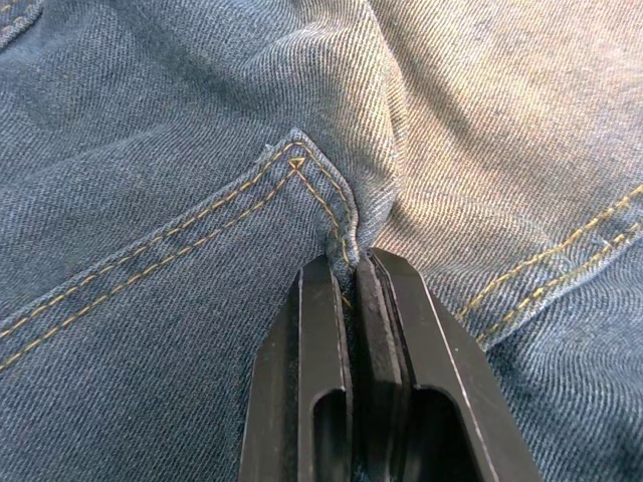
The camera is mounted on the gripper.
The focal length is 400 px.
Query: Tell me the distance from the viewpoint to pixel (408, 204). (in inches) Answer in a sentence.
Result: The camera is 3.9 inches from pixel (408, 204).
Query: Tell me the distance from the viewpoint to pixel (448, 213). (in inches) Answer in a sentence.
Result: The camera is 3.9 inches from pixel (448, 213).
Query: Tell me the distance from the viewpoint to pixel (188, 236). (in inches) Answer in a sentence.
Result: The camera is 3.8 inches from pixel (188, 236).
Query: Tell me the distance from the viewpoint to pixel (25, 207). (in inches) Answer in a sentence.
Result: The camera is 3.9 inches from pixel (25, 207).
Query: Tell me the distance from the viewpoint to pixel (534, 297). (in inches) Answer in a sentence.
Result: The camera is 3.4 inches from pixel (534, 297).
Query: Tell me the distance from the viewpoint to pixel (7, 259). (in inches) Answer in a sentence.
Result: The camera is 3.8 inches from pixel (7, 259).
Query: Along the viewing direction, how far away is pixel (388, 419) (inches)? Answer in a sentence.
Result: Pixel (388, 419) sits about 2.4 inches away.
